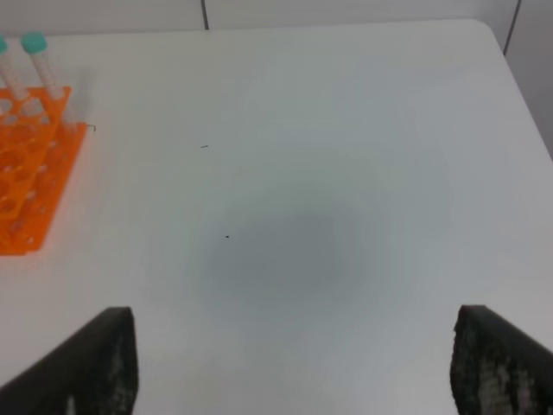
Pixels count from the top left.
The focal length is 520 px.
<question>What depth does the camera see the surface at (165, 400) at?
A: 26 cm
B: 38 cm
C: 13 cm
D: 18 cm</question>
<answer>B</answer>
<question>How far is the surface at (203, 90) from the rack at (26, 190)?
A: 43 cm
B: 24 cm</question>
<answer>B</answer>
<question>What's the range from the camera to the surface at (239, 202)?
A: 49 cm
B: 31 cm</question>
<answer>A</answer>
